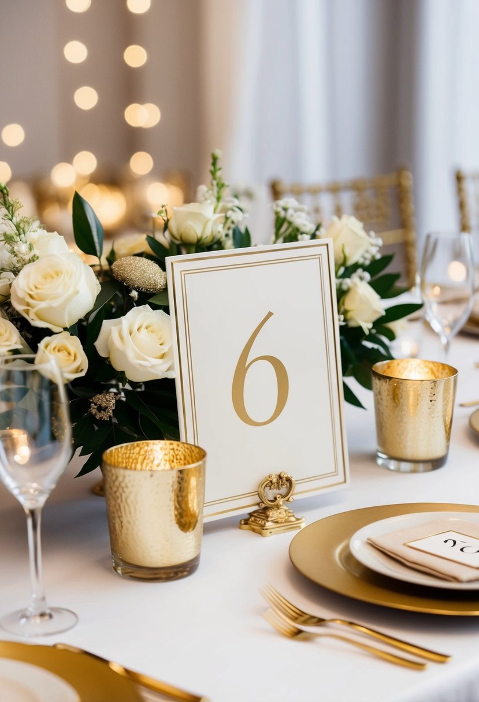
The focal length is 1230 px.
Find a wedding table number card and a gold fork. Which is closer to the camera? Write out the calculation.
Wedding table number card: pixel (259, 368), depth ≈ 84.6 cm
Gold fork: pixel (364, 630), depth ≈ 69.5 cm
Compare the depths: 69.5 < 84.6
Answer: gold fork
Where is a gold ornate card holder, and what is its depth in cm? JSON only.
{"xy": [274, 507], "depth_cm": 84.1}
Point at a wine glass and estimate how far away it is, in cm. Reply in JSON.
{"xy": [447, 283], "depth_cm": 110.9}
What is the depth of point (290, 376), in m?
0.859
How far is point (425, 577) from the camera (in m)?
0.723
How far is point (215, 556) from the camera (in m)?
0.797
